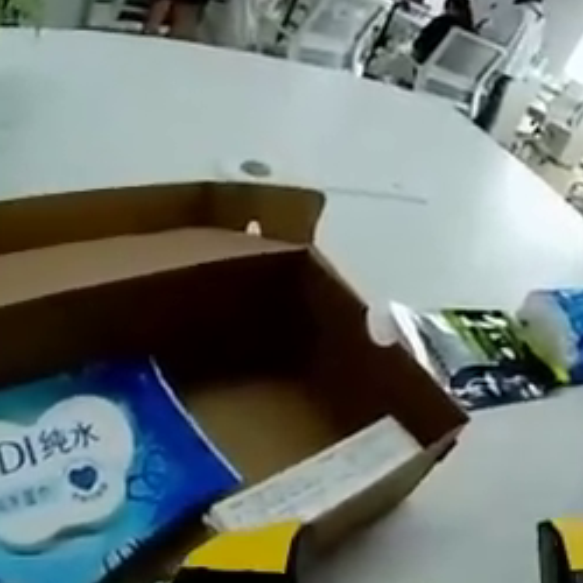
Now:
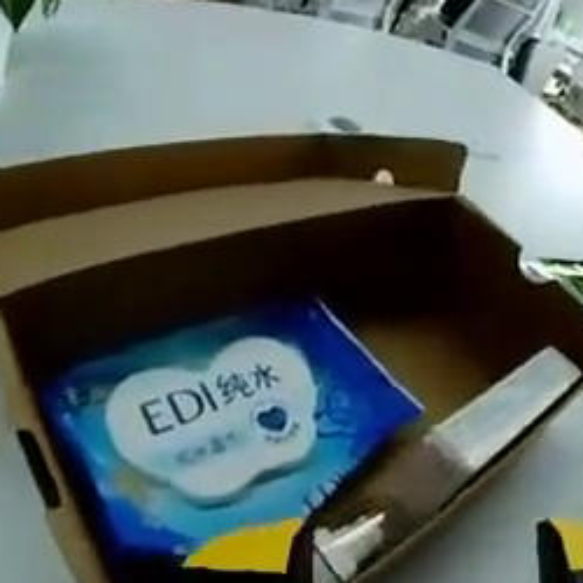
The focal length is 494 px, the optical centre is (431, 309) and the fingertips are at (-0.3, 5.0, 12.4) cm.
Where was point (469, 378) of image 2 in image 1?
[297, 448]
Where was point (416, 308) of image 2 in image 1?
[262, 368]
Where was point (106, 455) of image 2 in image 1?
out of view
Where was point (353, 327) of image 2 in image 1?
[179, 390]
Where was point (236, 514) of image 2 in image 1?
[43, 562]
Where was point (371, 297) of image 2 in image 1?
[221, 355]
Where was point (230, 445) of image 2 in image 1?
[40, 499]
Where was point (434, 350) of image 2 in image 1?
[267, 416]
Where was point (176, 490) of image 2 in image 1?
out of view
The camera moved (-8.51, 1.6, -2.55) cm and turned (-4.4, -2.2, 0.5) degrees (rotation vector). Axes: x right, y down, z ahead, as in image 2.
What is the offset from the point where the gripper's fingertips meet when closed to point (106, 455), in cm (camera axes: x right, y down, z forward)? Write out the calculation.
In image 1: out of view, so can't triangulate
Depth by eye ≈ 16.8 cm
Right of the camera ≈ -13.7 cm
Down from the camera ≈ 6.1 cm
Offset = (right, down, depth) - fingertips = (-13.7, 6.1, 16.8) - (-0.3, 5.0, 12.4) = (-13.4, 1.1, 4.4) cm
Is that point where the fingertips would close? no
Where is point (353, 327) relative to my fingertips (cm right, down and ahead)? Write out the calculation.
In image 1: (179, 390)
Lens distortion: too large to triangulate
Depth by eye ≈ 32.4 cm
Right of the camera = (x - centre x) × depth / focal length = (353 - 431) × 32.4 / 494 = -5.1 cm
Down from the camera = (y - centre y) × depth / focal length = (327 - 309) × 32.4 / 494 = 1.2 cm
Offset = (right, down, depth) - fingertips = (-5.1, 1.2, 32.4) - (-0.3, 5.0, 12.4) = (-4.8, -3.8, 20.0) cm
Is that point where the fingertips would close? no
